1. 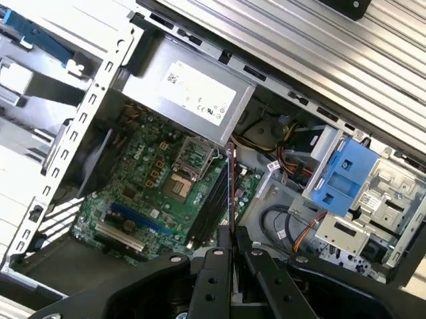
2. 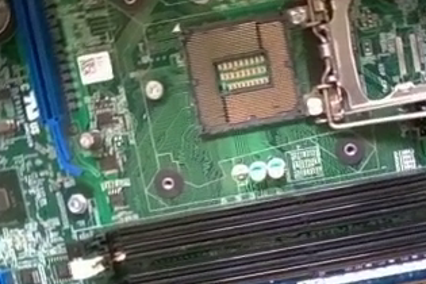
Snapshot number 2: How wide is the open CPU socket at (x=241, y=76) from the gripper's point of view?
1.6 inches
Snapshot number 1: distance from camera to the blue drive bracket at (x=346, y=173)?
11.5 inches
